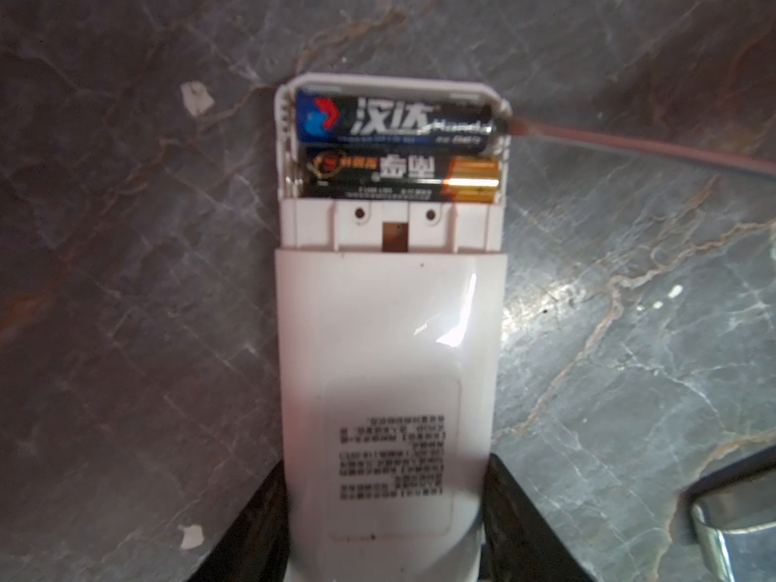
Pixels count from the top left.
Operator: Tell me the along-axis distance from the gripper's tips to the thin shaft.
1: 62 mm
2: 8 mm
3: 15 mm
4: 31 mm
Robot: 4
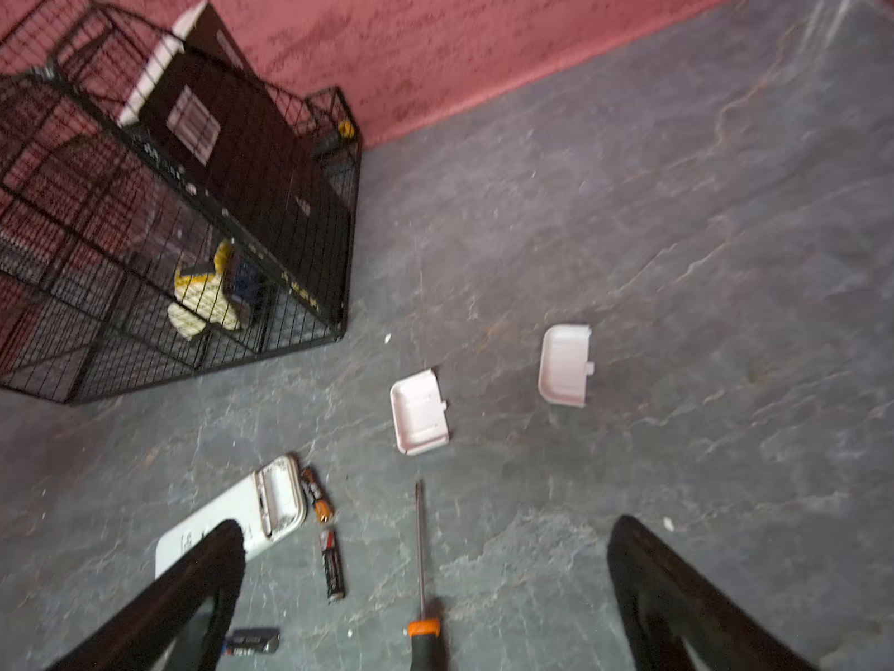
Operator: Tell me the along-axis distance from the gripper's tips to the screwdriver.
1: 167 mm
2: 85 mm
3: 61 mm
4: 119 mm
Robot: 3
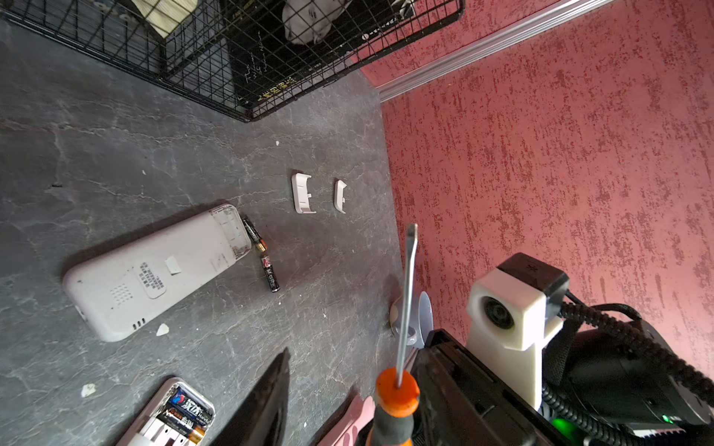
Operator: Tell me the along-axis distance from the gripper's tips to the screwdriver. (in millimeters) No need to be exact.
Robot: 7 mm
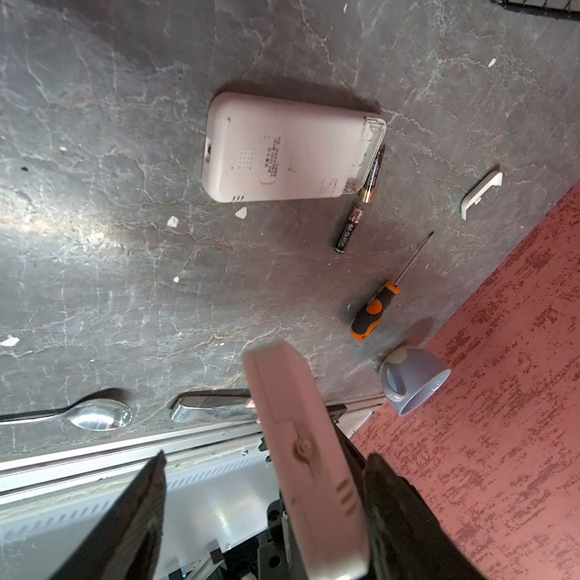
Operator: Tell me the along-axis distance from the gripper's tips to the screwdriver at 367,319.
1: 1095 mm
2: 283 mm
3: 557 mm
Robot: 2
